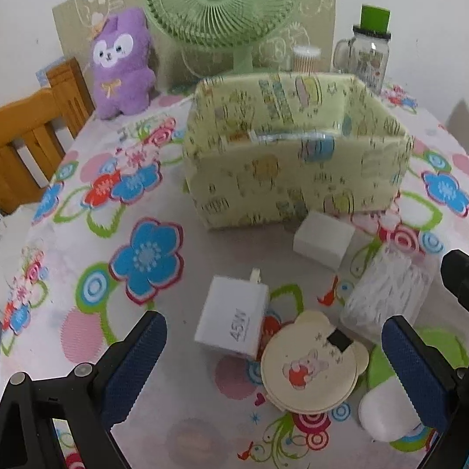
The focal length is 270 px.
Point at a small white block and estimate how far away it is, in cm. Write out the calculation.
Pixel: (324, 238)
Edge pixels: (300, 227), (346, 249)
Size in the image = sqrt((346 - 300)**2 + (249 - 227)**2) = 51 px
Physical size ~ 4.5 cm
Depth = focal length * physical size / size in the image = 270 * 4.5 / 51 = 23.8 cm
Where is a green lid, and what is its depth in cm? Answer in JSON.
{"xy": [374, 18], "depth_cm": 32.1}
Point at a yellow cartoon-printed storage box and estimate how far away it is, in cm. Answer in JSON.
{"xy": [280, 146], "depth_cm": 18.7}
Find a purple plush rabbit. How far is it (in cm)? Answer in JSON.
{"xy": [124, 81], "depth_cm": 37.1}
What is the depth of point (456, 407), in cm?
4.8
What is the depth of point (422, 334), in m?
0.194
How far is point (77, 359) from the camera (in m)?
0.181
